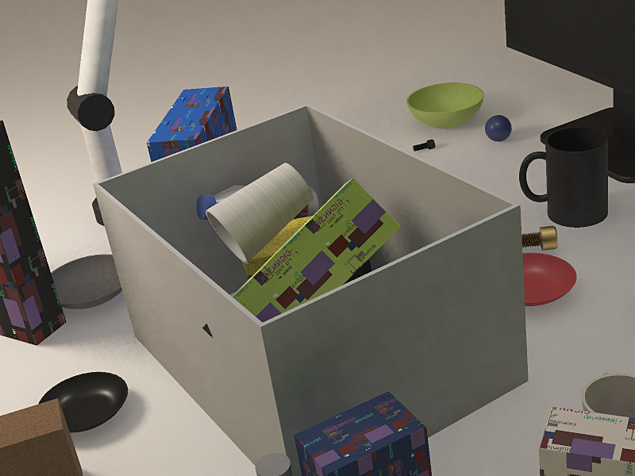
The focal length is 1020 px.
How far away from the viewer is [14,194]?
4.072 ft

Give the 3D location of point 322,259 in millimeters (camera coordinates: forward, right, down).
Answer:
(1027, 5, 21)

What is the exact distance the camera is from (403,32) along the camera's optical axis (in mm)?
2176

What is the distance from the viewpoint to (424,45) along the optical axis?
2089mm

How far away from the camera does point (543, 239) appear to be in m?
1.324

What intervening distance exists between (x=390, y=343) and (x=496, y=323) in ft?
0.451

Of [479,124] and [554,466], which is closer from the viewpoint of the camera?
[554,466]

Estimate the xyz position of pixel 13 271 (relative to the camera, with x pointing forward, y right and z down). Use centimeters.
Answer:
(125.9, -37.6, 4.2)

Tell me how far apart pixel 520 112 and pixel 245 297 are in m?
0.874

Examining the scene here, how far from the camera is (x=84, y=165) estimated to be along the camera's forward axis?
5.896 ft

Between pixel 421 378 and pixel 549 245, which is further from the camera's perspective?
pixel 549 245

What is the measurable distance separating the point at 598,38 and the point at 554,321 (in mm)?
538

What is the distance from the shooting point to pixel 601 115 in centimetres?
165.7

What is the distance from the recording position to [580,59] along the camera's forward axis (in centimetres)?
158.9

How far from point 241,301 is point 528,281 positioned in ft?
1.405

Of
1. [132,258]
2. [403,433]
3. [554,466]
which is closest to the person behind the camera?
[554,466]

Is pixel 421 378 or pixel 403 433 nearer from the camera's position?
pixel 403 433

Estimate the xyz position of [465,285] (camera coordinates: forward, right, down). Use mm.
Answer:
(1006, 146, 47)

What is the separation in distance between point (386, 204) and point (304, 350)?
0.350 metres

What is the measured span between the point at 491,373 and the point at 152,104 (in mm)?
1143

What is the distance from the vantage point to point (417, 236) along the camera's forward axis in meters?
1.192

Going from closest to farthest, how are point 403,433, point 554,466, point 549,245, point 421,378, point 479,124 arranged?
point 554,466, point 403,433, point 421,378, point 549,245, point 479,124

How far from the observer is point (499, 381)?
1.088 metres
